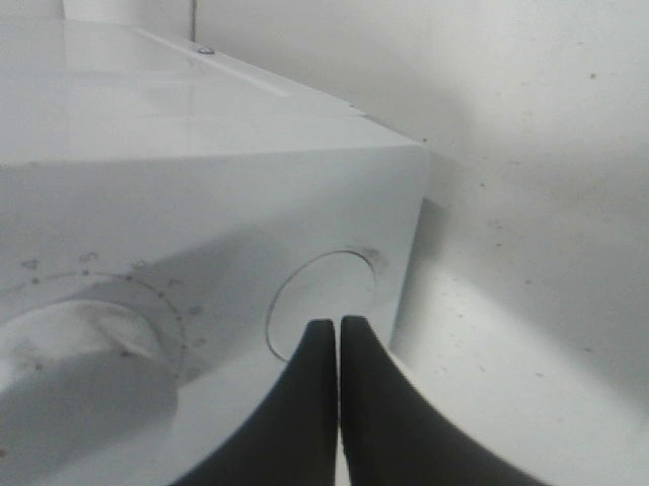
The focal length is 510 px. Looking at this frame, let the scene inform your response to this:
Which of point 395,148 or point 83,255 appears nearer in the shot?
point 83,255

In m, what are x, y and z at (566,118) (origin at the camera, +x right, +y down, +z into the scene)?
(0.059, -0.026, 0.124)

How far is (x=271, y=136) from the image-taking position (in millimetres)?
124

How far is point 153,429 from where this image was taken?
0.337ft

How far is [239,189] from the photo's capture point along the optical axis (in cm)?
11.0

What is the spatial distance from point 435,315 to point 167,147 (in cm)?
10.4

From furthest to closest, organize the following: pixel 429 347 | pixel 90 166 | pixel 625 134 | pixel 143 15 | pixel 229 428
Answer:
pixel 143 15 → pixel 429 347 → pixel 229 428 → pixel 625 134 → pixel 90 166

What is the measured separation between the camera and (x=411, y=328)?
178mm

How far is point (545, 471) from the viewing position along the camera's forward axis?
137mm

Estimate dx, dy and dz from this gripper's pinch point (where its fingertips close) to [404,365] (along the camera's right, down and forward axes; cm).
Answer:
(2.4, 1.2, 6.7)

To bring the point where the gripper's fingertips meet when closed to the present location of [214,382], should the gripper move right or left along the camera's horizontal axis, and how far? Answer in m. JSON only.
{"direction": "left", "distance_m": 0.032}

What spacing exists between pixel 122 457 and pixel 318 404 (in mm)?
48

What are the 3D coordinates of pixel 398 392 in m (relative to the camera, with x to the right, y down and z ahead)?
(0.012, 0.028, 0.084)

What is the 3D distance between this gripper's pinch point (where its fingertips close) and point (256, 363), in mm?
28

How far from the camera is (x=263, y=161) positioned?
11.1 centimetres

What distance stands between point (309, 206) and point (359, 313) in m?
0.041

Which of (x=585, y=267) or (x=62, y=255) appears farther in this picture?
(x=585, y=267)

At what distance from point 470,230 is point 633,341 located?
0.051 meters

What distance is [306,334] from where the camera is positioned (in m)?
0.108

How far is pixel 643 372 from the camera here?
11.4 cm

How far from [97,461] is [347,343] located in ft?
0.174

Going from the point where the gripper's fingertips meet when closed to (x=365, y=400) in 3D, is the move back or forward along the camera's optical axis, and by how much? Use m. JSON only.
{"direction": "back", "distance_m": 0.034}

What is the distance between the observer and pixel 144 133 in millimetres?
111

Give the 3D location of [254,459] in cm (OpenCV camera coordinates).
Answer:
(-0.9, 3.0, 6.6)

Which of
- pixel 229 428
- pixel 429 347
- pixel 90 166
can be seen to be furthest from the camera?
pixel 429 347

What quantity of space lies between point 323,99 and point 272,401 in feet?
0.406

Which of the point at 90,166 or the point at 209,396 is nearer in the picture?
the point at 90,166
